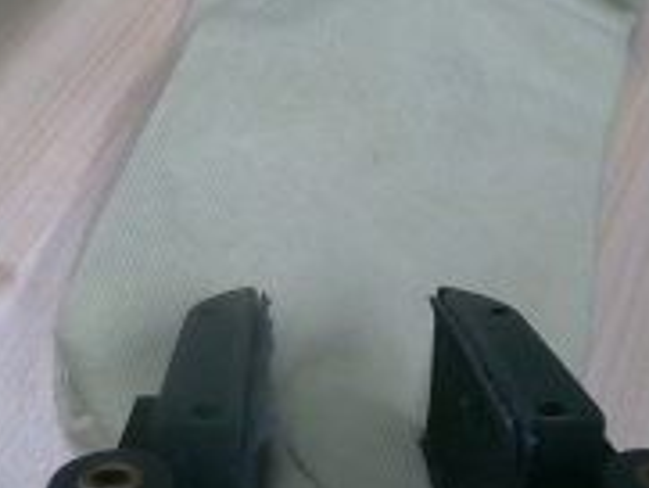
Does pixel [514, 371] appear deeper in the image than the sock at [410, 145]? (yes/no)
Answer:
no
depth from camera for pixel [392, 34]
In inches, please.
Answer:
6.3 in
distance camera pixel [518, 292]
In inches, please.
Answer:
5.1 in
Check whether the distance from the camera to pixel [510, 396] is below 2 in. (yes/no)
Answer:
no
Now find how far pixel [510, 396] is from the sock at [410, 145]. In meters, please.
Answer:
0.074 m
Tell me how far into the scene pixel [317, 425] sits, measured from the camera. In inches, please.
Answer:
3.8 in
